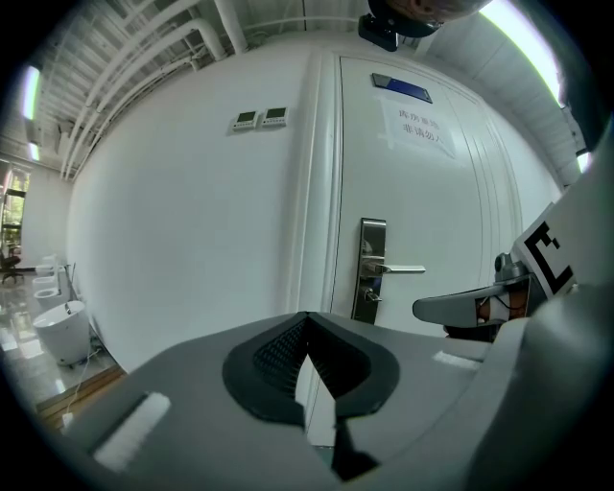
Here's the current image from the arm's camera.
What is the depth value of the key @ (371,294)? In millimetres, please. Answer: It's 357 millimetres away.
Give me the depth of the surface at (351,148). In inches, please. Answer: Depth: 15.1 inches.
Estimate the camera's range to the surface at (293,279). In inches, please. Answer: Roughly 14.2 inches.
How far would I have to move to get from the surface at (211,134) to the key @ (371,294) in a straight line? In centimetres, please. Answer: They're about 77.7 centimetres apart.
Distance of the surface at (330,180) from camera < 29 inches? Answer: Yes
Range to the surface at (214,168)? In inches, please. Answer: It's about 16.2 inches away.
